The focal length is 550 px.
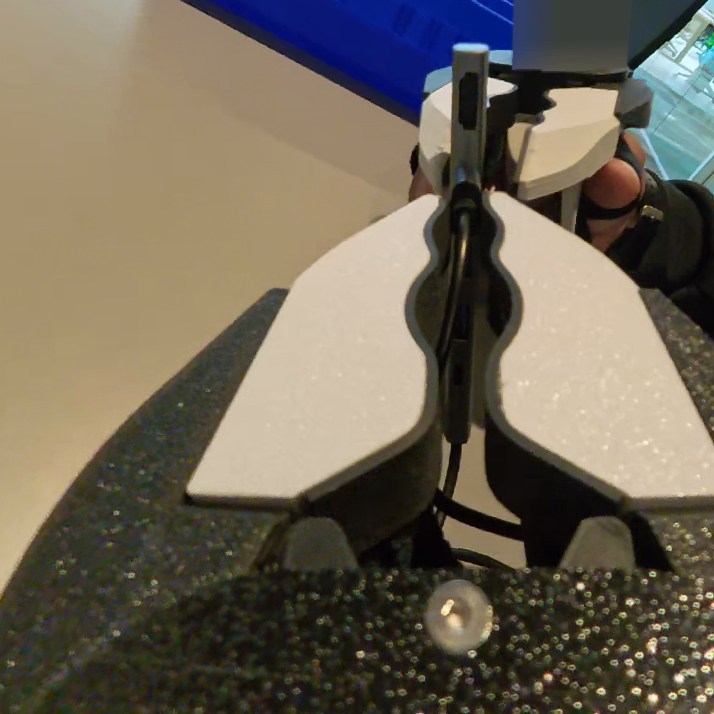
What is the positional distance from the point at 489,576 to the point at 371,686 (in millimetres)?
13

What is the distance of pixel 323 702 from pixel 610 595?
27mm

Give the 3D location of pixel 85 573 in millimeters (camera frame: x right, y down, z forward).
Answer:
(-26, 21, 68)

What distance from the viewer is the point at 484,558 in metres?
0.211

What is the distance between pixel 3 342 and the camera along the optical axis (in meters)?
0.200

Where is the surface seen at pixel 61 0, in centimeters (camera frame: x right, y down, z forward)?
(-17.1, -21.2, 32.4)

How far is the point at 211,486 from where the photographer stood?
7.4 centimetres

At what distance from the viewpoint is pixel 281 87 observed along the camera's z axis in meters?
0.360

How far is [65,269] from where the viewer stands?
22.3 centimetres

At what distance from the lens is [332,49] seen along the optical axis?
0.397m

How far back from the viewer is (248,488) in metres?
0.073

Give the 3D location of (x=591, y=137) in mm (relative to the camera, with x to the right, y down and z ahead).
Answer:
(74, -70, 153)

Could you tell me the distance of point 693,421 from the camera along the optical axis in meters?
0.069

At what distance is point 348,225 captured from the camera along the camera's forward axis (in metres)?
0.300
